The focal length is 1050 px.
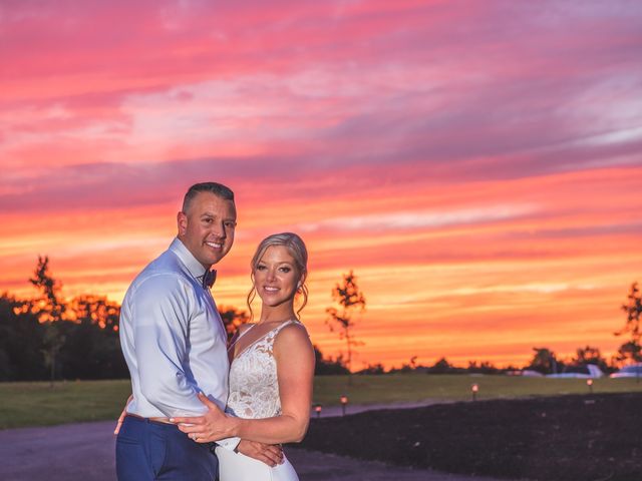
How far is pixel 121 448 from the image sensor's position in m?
5.18

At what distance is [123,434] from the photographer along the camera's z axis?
5.20 meters

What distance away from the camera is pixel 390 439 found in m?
18.5

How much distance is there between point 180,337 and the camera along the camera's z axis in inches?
197

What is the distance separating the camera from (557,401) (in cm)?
2580

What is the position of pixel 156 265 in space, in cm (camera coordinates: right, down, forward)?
(-82, 12, 525)

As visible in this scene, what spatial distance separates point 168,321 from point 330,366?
53944 millimetres

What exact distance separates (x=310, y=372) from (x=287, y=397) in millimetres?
178

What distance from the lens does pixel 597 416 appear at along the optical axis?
20.8 metres

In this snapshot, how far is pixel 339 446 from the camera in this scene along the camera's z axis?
723 inches

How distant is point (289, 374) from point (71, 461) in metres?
12.6

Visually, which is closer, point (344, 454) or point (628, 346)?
point (344, 454)

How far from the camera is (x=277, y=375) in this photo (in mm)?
5434

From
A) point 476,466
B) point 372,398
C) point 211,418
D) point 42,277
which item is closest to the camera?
point 211,418

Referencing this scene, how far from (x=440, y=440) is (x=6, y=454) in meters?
7.72

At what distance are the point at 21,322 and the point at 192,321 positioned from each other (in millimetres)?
58280

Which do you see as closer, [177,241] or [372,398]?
[177,241]

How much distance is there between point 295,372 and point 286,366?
7 cm

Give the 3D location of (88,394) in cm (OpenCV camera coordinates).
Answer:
(-839, 556, 3791)

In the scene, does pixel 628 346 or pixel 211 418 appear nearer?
pixel 211 418

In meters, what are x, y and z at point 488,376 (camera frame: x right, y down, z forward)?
(8.15, 6.63, 51.22)

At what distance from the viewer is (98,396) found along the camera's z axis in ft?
122

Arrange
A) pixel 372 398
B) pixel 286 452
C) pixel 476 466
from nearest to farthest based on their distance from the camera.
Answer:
pixel 476 466, pixel 286 452, pixel 372 398
